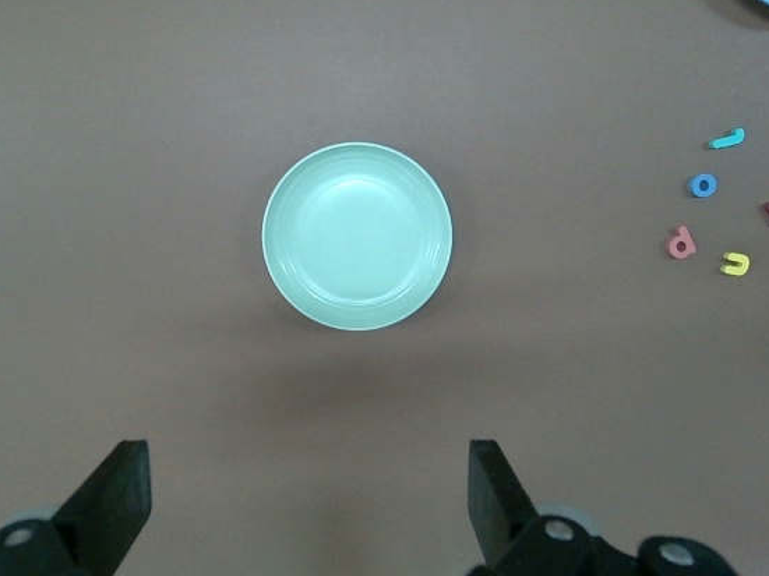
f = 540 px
Laterally, the green plate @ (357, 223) lies away from the gripper tips by 2.4 centimetres right.
Per the wrist feed, pointing the jaws at the green plate needs a move up.
The green plate appears at a camera distance of 58.3 centimetres.
